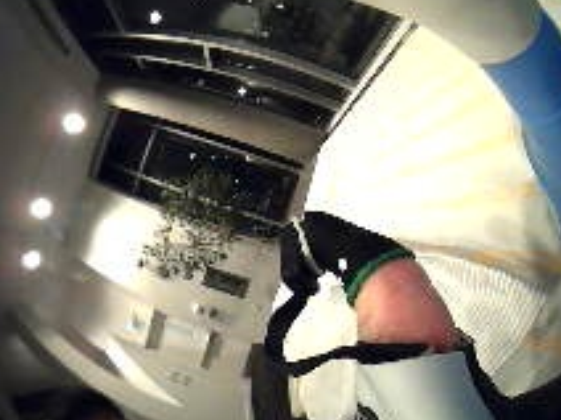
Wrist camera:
does the surface at 324,88 sit closer to the lens than the surface at 231,350 does
Yes or no?
Answer:
yes
Find the distance between the surface at 146,93 and the camera.
Answer:
approx. 2.3 m
i need the depth for the surface at 191,360
Answer:
approx. 3.1 m
